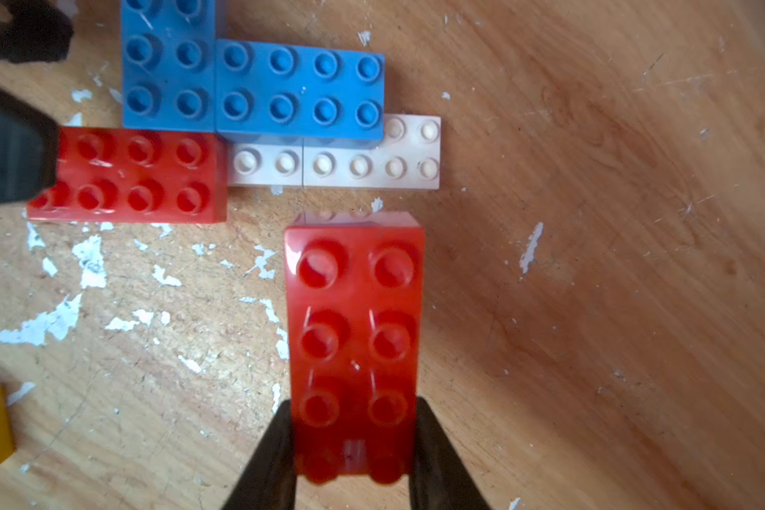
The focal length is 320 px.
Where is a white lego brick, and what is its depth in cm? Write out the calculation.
Position in the image: (399, 164)
Opposite edges: (303, 149), (440, 152)
Size in the image = √((440 − 303)² + (152 − 149)²) = 137 px
Real size ≈ 6.8 cm
Depth = focal length × real size / size in the image = 320 × 6.8 / 137 = 15.9 cm
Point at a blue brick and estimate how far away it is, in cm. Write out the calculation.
Position in the image: (288, 90)
Opposite edges: (216, 90), (383, 94)
Size in the image = √((383 − 216)² + (94 − 90)²) = 167 px
Real size ≈ 6.6 cm
Depth = focal length × real size / size in the image = 320 × 6.6 / 167 = 12.6 cm
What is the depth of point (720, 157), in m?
0.199
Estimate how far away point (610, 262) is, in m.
0.191
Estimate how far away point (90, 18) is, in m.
0.148
